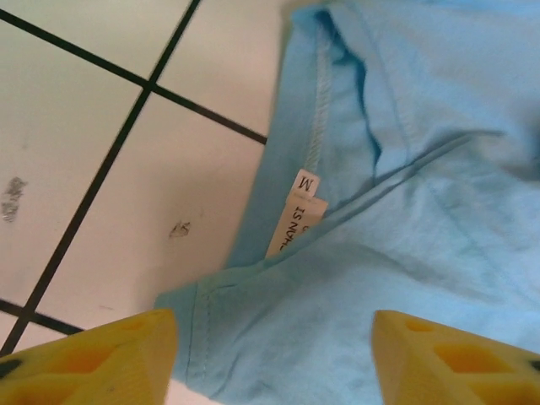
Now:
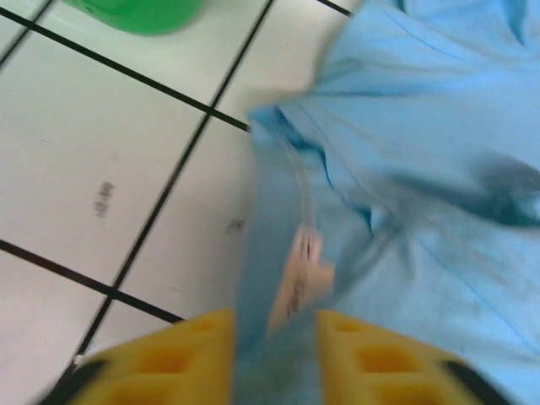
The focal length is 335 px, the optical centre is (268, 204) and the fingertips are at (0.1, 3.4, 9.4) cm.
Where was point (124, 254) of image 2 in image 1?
[41, 267]
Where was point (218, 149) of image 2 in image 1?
[159, 134]
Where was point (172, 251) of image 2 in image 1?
[102, 262]
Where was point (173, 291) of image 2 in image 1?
[103, 309]
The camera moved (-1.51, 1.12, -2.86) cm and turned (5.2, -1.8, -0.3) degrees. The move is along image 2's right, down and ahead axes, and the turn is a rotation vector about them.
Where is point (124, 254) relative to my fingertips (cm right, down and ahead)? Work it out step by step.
In image 1: (41, 267)
Lens distortion: small
Without the rotation = (41, 267) rotated by (-5.2, 1.8, 0.3) degrees = (51, 296)
Parallax in x = 51 - 124 = -73 px
Pixels from centre = 51 - 268 = -217 px
Depth = (focal length * move right - pixels from centre * move ahead) / parallax = (335 * (-1.51) - (-217) * (-2.86)) / (-73) = (-505.85 - 620.62) / (-73) = -1126.47 / (-73) = 15.4 cm
Right of the camera = (x - centre x) * depth / focal length = (124 - 268) * 15.4 / 335 = -6.6 cm
Down from the camera = (y - centre y) * depth / focal length = (254 - 204) * 15.4 / 335 = 2.3 cm
From the fingertips = (right, down, depth) - fingertips = (-6.6, 2.3, 15.4) - (0.1, 3.4, 9.4) = (-6.7, -1.1, 6.0) cm
Is that point where the fingertips would close? no
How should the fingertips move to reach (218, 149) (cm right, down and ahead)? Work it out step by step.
In image 1: (159, 134)
Lens distortion: small
Without the rotation = (159, 134) rotated by (-5.2, 1.8, 0.3) degrees = (172, 165)
Parallax in x = 172 - 218 = -46 px
Pixels from centre = 172 - 268 = -96 px
Depth = (focal length * move right - pixels from centre * move ahead) / parallax = (335 * (-1.51) - (-96) * (-2.86)) / (-46) = (-505.85 - 274.56) / (-46) = -780.41 / (-46) = 17.0 cm
Right of the camera = (x - centre x) * depth / focal length = (218 - 268) * 17.0 / 335 = -2.5 cm
Down from the camera = (y - centre y) * depth / focal length = (149 - 204) * 17.0 / 335 = -2.8 cm
From the fingertips = (right, down, depth) - fingertips = (-2.5, -2.8, 17.0) - (0.1, 3.4, 9.4) = (-2.6, -6.2, 7.6) cm
Is that point where the fingertips would close? no
